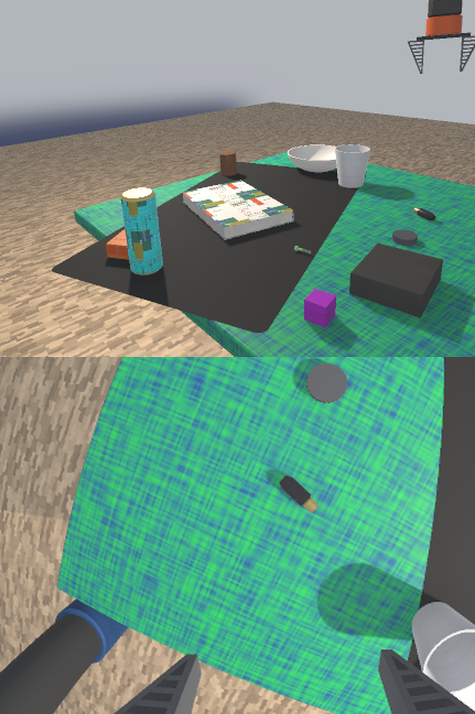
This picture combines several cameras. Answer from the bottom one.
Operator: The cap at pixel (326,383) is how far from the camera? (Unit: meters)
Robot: 0.330
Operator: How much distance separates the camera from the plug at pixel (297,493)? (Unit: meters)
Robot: 0.359
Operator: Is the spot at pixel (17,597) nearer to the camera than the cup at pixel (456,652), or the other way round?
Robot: cup at pixel (456,652)
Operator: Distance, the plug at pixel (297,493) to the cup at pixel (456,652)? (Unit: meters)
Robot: 0.271
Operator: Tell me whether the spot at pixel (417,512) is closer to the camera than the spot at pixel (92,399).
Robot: yes
